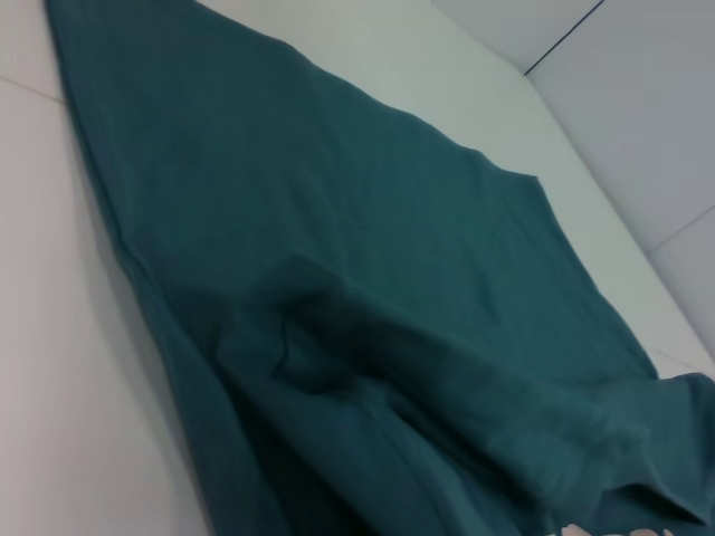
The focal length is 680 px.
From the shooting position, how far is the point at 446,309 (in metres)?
0.414

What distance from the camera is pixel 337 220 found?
1.288 feet

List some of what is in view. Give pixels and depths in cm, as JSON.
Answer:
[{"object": "shirt", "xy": [336, 223], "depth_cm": 38.9}]

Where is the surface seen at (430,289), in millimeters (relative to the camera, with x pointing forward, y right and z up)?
(417, 50, -11)

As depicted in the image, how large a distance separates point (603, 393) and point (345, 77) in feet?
1.017

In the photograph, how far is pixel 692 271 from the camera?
0.853 m

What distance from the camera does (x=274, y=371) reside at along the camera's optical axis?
0.271m

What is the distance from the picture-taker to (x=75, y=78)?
310 mm

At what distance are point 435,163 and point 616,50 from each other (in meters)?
0.575

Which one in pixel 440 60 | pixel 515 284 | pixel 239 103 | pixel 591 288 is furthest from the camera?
pixel 440 60

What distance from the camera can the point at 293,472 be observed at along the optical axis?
0.821 ft

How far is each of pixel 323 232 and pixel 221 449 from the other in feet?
0.539

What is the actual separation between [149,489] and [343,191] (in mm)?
247

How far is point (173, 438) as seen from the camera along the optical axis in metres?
0.229

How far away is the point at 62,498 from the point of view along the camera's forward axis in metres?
0.192

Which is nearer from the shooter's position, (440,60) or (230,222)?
(230,222)

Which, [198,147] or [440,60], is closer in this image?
[198,147]

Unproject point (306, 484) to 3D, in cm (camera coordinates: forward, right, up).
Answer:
(25.2, -1.6, -7.8)
